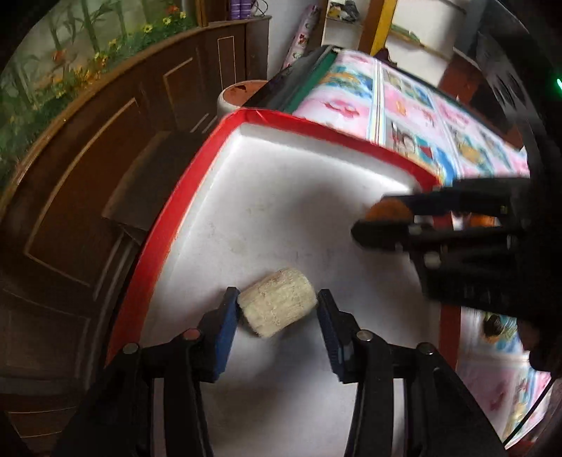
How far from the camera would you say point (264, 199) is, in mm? Approximately 152 millimetres.
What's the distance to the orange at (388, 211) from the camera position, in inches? Approximately 4.4 inches.
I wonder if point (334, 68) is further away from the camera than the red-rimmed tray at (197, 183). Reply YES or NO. YES.
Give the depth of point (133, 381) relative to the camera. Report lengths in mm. Approximately 42 millimetres.
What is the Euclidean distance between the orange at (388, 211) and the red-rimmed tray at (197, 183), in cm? Approximately 12.1 centimetres.
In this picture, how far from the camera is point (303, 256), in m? Approximately 0.137 metres.
